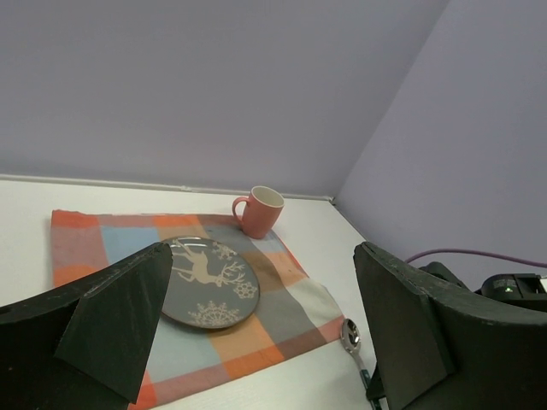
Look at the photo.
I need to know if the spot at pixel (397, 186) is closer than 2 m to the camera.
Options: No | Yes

Yes

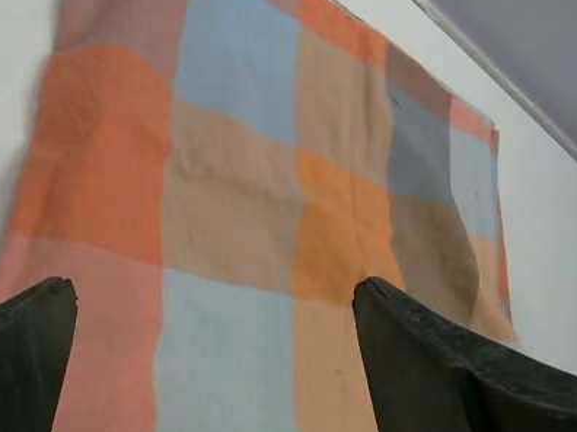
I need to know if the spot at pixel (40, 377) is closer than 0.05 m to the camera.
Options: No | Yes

No

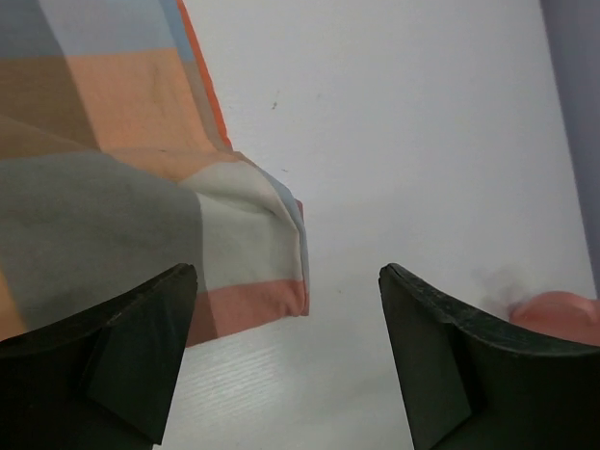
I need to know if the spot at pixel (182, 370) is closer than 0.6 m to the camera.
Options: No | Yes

Yes

